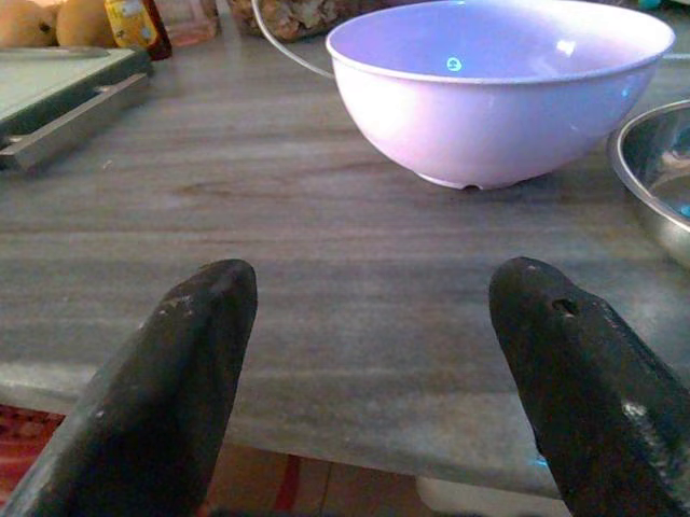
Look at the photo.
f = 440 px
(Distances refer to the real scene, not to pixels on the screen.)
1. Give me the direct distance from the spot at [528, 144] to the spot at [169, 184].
Best guess: 173 millimetres.
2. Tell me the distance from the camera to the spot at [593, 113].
That's 154 millimetres.
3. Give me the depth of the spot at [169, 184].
It's 228 millimetres away.
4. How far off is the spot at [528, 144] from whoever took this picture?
162 millimetres or so.
